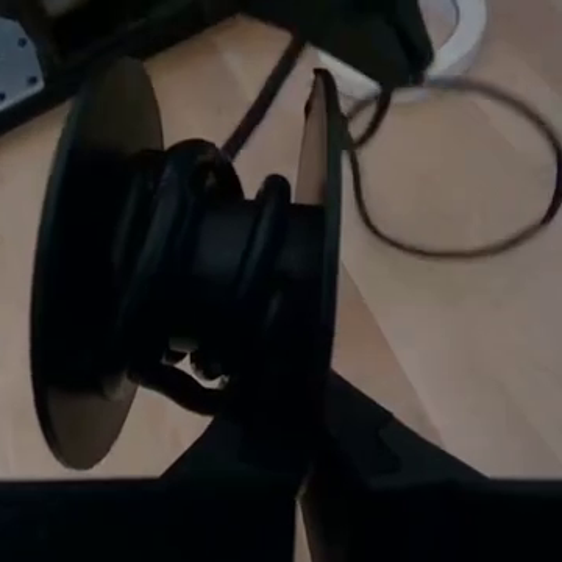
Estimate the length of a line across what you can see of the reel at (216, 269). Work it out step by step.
Actual size ≈ 4.9 cm
Edges: (35, 259), (336, 277)
Size in the image = √((336 - 35)² + (277 - 259)²) = 302 px
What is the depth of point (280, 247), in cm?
9.2
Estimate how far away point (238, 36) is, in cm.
40.9
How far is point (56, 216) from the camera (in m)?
0.085
